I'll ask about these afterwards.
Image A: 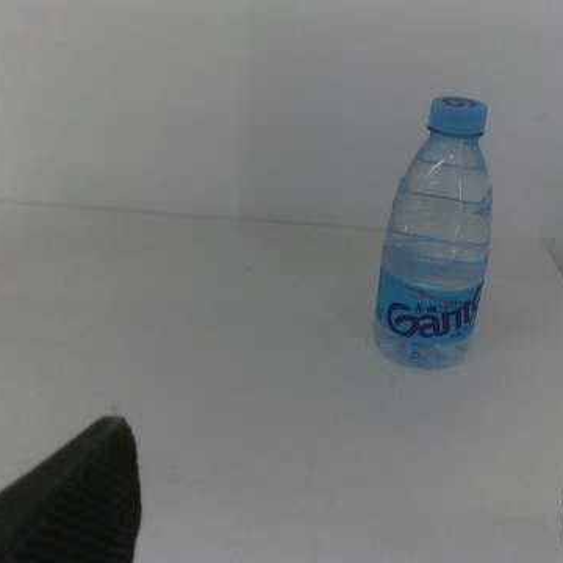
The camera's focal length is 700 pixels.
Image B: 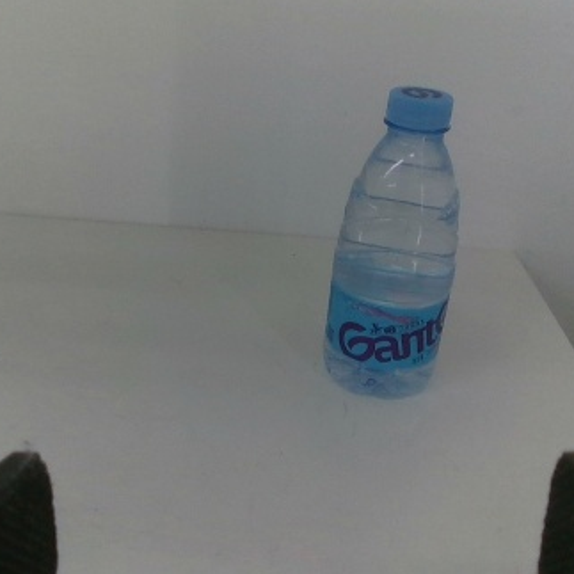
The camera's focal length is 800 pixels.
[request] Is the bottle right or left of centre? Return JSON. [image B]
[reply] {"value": "right"}
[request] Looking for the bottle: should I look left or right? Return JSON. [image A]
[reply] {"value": "right"}
